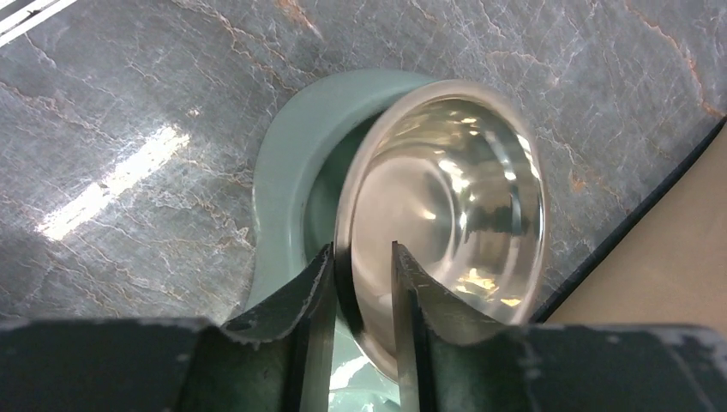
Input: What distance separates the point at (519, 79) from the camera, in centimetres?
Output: 24.7 centimetres
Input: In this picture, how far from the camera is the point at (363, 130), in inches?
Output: 6.2 inches
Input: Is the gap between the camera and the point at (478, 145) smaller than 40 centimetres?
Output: yes
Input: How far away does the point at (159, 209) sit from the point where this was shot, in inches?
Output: 7.3 inches
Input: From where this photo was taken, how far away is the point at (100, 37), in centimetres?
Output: 16.3 centimetres
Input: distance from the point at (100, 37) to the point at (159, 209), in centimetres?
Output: 8.1 centimetres
